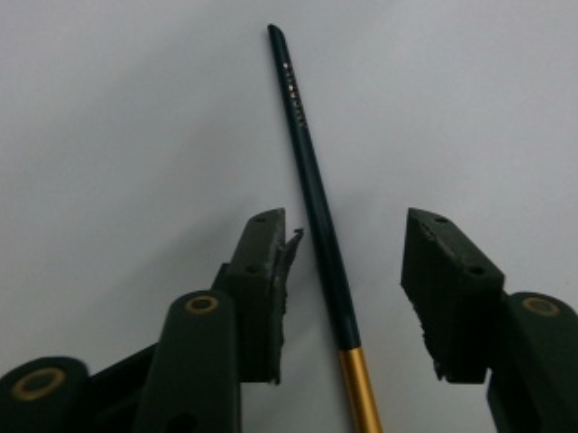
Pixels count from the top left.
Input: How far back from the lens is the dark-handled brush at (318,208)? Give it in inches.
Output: ~4.9 inches.
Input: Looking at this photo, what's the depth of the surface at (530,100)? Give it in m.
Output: ~0.132 meters.
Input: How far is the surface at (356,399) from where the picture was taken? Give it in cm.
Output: ~12.0 centimeters.
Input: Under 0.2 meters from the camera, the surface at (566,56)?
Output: Yes.
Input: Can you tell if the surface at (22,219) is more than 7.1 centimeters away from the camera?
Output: Yes.
